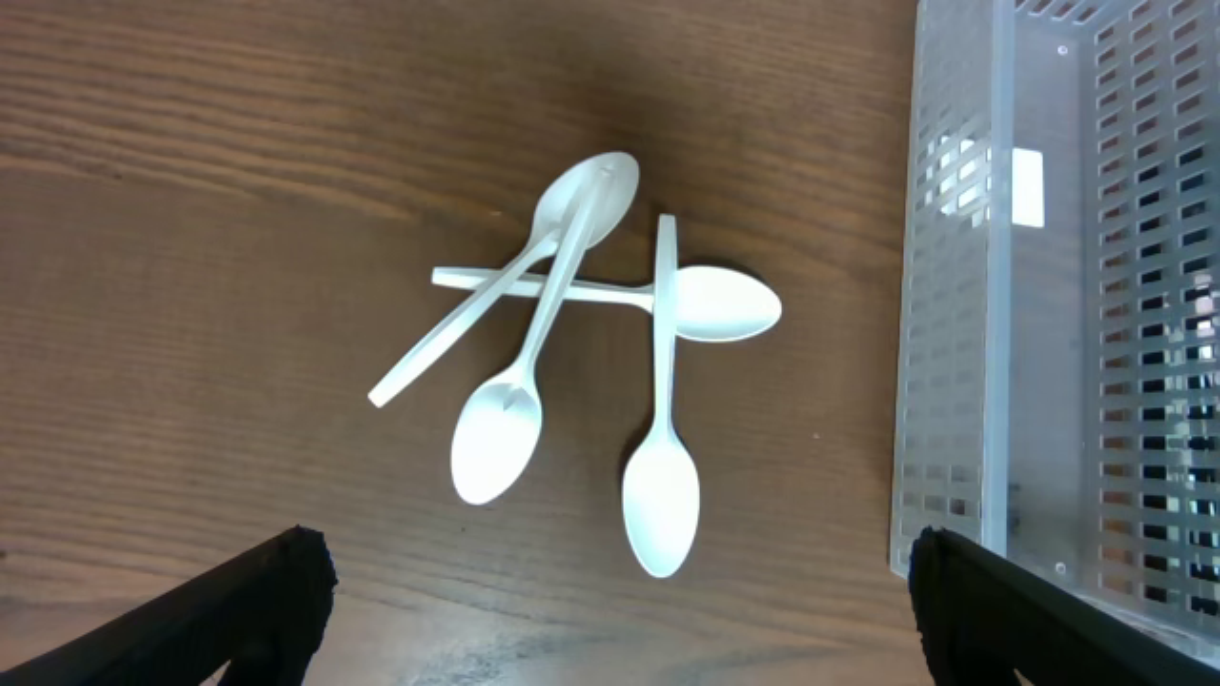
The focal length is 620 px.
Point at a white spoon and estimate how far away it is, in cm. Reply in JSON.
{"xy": [658, 477], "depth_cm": 28.4}
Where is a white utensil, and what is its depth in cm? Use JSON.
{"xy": [553, 216], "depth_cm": 30.1}
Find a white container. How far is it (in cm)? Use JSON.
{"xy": [1057, 439], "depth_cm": 31.8}
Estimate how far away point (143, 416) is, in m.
0.277
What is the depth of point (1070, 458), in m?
0.317
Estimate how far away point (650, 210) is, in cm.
31.7
